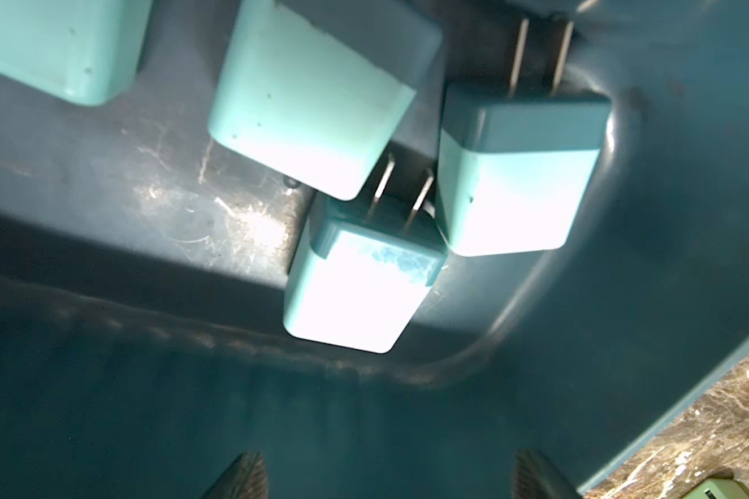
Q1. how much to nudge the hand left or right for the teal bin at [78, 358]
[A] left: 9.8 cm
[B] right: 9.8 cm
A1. A

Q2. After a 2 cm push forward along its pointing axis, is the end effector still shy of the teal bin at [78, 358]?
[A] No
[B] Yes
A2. B

